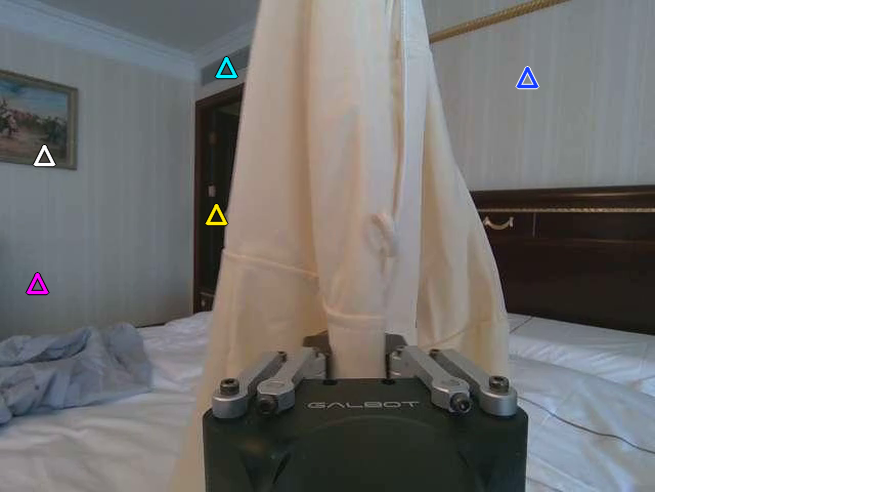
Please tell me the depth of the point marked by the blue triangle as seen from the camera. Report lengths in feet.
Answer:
5.7 feet
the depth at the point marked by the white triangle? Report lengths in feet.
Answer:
9.4 feet
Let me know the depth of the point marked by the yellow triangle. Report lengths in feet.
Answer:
12.1 feet
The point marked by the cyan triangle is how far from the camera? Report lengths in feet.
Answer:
10.8 feet
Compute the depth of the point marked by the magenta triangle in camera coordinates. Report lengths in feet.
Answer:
9.5 feet
